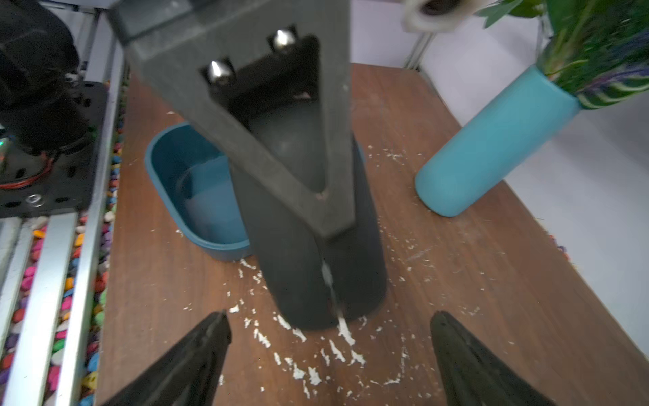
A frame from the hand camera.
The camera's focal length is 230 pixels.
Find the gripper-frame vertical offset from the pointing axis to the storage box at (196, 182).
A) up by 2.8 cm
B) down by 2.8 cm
B
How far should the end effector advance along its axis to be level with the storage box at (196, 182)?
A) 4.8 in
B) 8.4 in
B
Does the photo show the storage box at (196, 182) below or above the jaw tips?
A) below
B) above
B
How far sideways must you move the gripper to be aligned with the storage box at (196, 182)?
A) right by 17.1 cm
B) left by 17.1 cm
B
